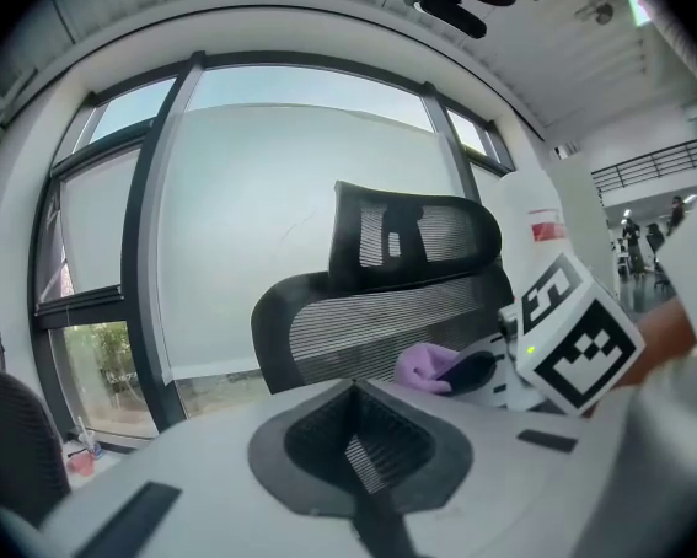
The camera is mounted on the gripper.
<question>Okay, point column 402, row 369 versus point column 321, row 268: which one's closer to the camera?</question>
<answer>point column 402, row 369</answer>
<question>What's the range from the camera to point column 232, row 334 (cm)?</question>
<answer>64cm</answer>
<question>How far apart are point column 232, row 334 and point column 235, row 366 in real space, point to point (cm)?</question>
<answer>13cm</answer>
<question>How far into the scene is point column 235, row 366, counting from the camera (cm)?</question>
<answer>62cm</answer>
<question>Which is farther from the spot the photo was taken from, point column 212, row 370 or point column 422, row 153?</question>
<answer>point column 422, row 153</answer>
<question>what's the real distance point column 402, row 369 to point column 212, row 370
I need it in cm.</question>
<answer>77cm</answer>
